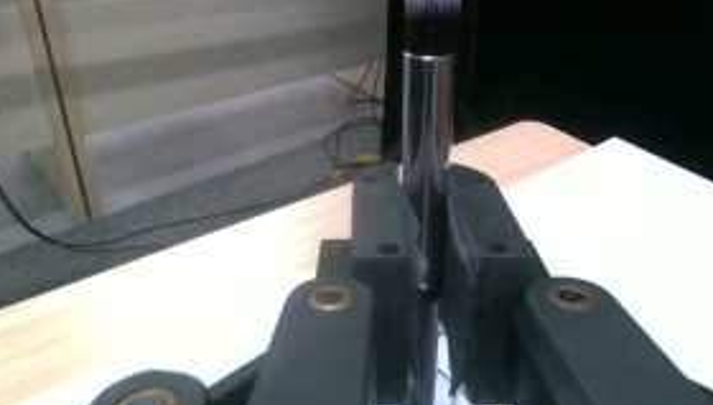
the silver-collared brush located at (426, 100) z-depth: 3.4 inches.
camera-to-surface at (513, 245) distance: 3.1 inches.
the surface at (67, 271) observed depth: 52.3 inches.
the surface at (143, 36) camera depth: 51.6 inches.
measured distance the surface at (324, 296) to the surface at (339, 334): 0.3 inches.
closer to viewer the surface at (678, 253) vs the surface at (324, 296): The surface at (324, 296).
Distance (the surface at (678, 253), the silver-collared brush located at (426, 100)): 15.9 inches.
the surface at (67, 271) distance from the surface at (143, 36): 23.1 inches.
